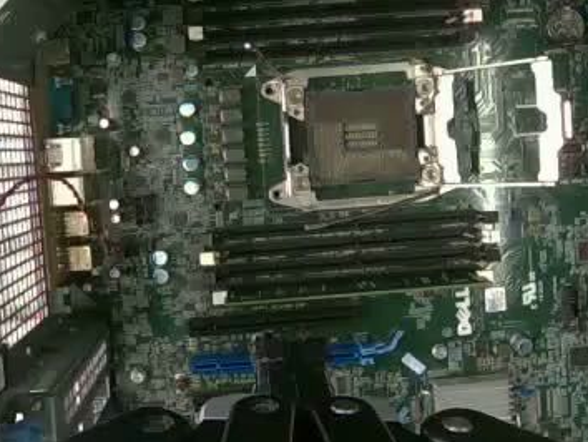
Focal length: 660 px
Prompt: How far off is the spot at (x=537, y=324) from whoever took this picture?
Response: 37.1 cm

Prompt: Would the spot at (x=573, y=78) be farther from the viewpoint than the spot at (x=40, y=383)? Write 1 for yes and 0 for no.
Response: 1

Prompt: Would the spot at (x=150, y=366) be more than 20 cm from the camera in this shot? Write 1 for yes and 0 for no.
Response: 1

Prompt: Estimate depth: the spot at (x=95, y=157).
Response: 31.7 cm

Prompt: Checking: how far is the spot at (x=309, y=304) from my camera right now?
Response: 35.8 cm

Prompt: Estimate the distance from the camera to the spot at (x=40, y=175).
Response: 30.2 cm

